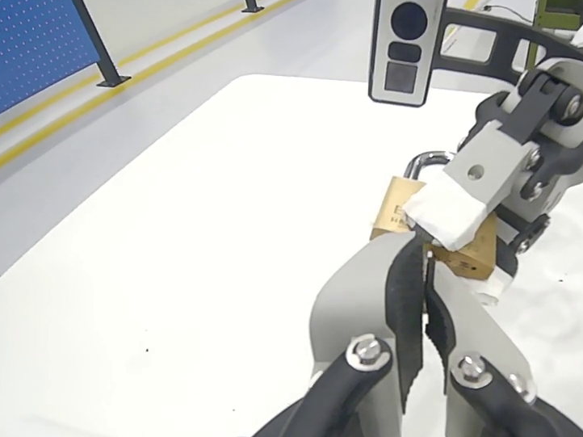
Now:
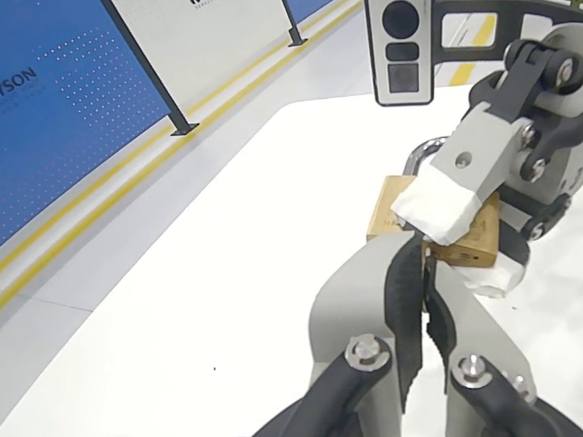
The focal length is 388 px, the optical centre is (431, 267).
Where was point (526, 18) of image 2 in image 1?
[522, 42]
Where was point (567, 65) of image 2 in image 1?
[575, 100]
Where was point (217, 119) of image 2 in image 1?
[153, 76]
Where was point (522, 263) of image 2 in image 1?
[511, 274]
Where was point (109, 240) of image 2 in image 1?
[12, 193]
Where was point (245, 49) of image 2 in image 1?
[193, 6]
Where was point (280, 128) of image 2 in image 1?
[235, 98]
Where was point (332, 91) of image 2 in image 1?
[284, 67]
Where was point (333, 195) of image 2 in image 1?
[290, 178]
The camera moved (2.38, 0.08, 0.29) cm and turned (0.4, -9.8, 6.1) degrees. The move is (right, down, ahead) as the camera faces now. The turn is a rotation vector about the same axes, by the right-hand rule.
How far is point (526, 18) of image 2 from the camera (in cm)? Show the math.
Same point in image 1: (522, 42)
Lens distortion: too large to triangulate
Depth by eye ≈ 21.3 cm
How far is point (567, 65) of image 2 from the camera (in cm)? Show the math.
Same point in image 1: (575, 100)
Lens distortion: small
With the camera's turn undone = (575, 100) rotated by (-0.4, 9.8, -6.1) degrees = (635, 71)
Parallax in x = 635 - 567 = 68 px
Pixels from centre = 635 - 431 = 204 px
Depth = (focal length × move right - pixels from centre × move ahead) / parallax = (388 × 2.38 - 204 × 0.29) / 68 = (923.44 - 59.16) / 68 = 864.28 / 68 = 12.7 cm
